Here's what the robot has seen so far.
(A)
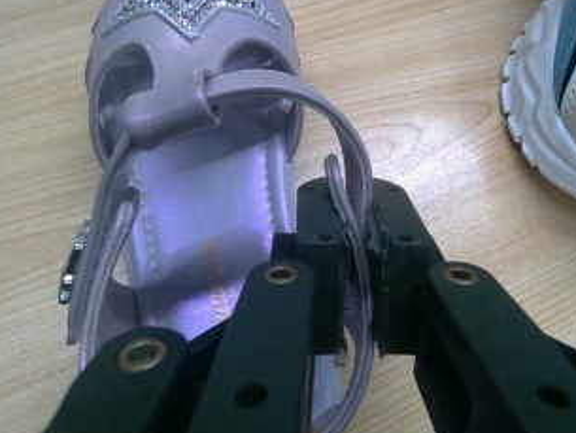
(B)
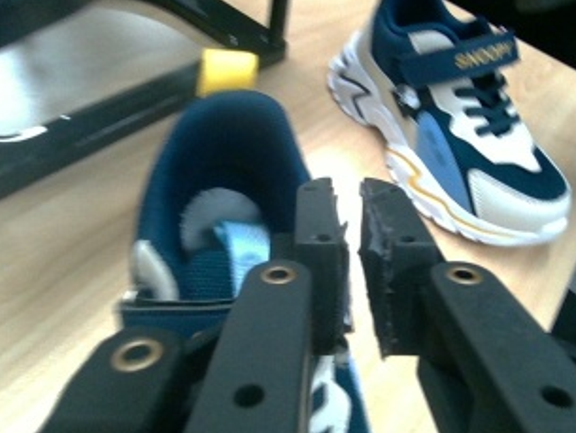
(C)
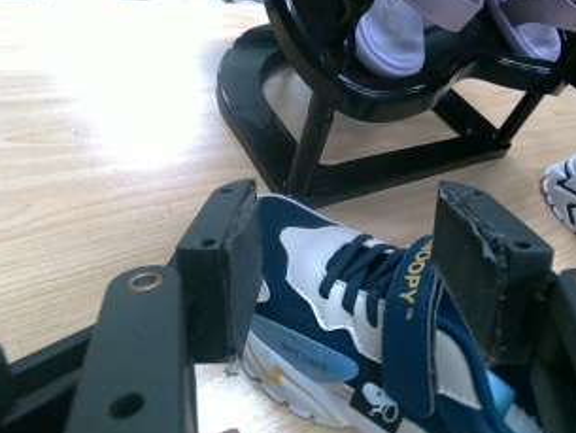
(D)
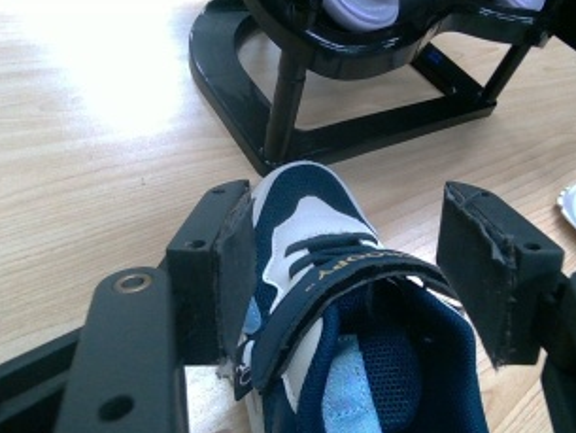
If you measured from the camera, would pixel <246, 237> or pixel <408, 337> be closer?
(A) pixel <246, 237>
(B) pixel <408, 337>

A

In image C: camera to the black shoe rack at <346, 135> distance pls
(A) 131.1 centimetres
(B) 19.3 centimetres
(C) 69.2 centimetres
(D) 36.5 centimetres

D

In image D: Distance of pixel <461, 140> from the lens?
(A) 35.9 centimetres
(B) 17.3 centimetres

A

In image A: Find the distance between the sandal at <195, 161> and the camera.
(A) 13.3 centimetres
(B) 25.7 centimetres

A

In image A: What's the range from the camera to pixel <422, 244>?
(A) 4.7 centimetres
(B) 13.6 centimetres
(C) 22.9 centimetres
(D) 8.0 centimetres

D

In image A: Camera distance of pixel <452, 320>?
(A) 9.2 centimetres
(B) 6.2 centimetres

B

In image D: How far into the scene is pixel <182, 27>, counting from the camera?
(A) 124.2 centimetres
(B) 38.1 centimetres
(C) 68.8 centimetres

B

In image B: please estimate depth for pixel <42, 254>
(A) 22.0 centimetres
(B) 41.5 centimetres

A

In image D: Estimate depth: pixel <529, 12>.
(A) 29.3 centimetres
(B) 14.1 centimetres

A

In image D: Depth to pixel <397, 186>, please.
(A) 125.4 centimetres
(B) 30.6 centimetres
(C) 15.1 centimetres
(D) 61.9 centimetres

B

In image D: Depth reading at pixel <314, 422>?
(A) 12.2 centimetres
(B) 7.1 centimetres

A

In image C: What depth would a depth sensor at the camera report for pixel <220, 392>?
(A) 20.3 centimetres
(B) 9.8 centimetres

A

